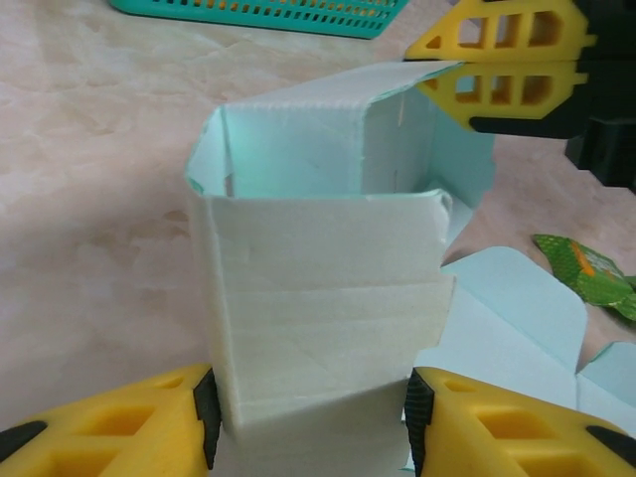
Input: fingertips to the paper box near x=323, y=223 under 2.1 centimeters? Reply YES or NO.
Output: NO.
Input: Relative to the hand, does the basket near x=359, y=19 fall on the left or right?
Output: Right.
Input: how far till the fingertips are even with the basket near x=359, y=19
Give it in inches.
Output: ~15.2 inches.
